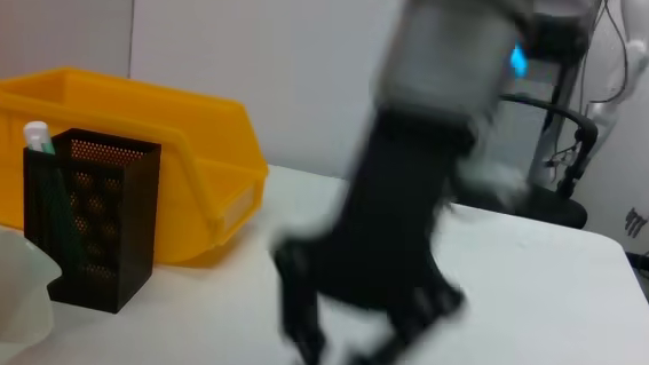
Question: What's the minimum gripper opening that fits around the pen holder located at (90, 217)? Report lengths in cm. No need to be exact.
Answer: It's about 9 centimeters across.

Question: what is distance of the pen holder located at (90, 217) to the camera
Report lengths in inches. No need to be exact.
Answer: Roughly 19 inches.

